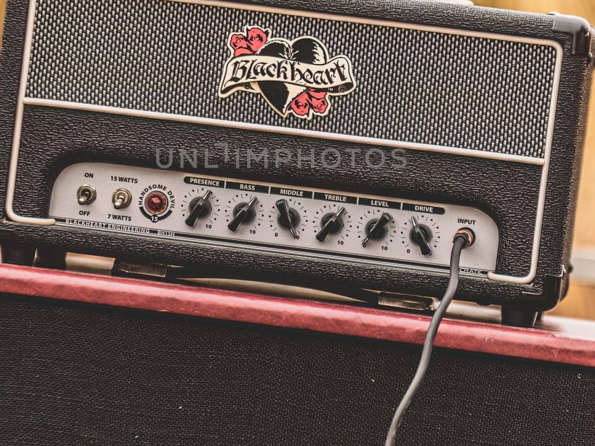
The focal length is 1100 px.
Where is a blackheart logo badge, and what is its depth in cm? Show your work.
Pixel: (286, 73)
Edges: (226, 59), (353, 88)
Apparent size = √((353 − 226)² + (88 − 59)²) = 130 px
True size ≈ 10.3 cm
Depth = focal length × true size ÷ apparent size = 1100 × 10.3 ÷ 130 = 87.2 cm
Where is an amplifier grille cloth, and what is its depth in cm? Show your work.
Pixel: (379, 61)
Edges: (35, 39), (549, 100)
Apparent size = √((549 − 35)² + (100 − 39)²) = 518 px
True size ≈ 40.8 cm
Depth = focal length × true size ÷ apparent size = 1100 × 40.8 ÷ 518 = 86.6 cm
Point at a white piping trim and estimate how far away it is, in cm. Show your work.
Pixel: (275, 128)
Edges: (22, 67), (553, 128)
Apparent size = √((553 − 22)² + (128 − 67)²) = 534 px
True size ≈ 42.2 cm
Depth = focal length × true size ÷ apparent size = 1100 × 42.2 ÷ 534 = 86.9 cm
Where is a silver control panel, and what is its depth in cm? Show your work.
Pixel: (269, 215)
Edges: (53, 191), (495, 243)
Apparent size = √((495 − 53)² + (243 − 191)²) = 445 px
True size ≈ 35.2 cm
Depth = focal length × true size ÷ apparent size = 1100 × 35.2 ÷ 445 = 87.0 cm
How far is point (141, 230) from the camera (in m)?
0.871
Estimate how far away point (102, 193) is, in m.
0.878
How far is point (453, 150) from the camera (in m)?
0.858
